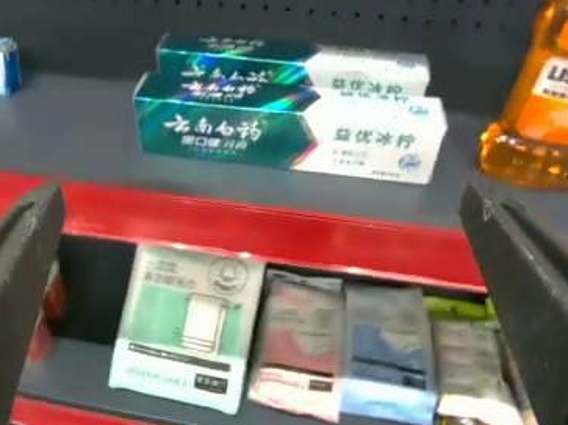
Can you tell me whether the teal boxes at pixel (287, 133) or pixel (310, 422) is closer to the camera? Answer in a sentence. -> The nearer to the camera, of the teal boxes at pixel (287, 133) and pixel (310, 422), is the teal boxes at pixel (287, 133).
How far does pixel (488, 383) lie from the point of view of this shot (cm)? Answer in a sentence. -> Pixel (488, 383) is at a depth of 70.5 cm.
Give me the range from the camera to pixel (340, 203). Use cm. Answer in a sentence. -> From the viewpoint of this photo, pixel (340, 203) is 34.8 cm away.
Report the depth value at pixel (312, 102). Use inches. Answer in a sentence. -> The distance between the lens and pixel (312, 102) is 13.7 in.
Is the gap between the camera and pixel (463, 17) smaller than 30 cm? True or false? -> False
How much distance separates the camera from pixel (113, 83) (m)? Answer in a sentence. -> From the lens, pixel (113, 83) is about 0.456 m away.
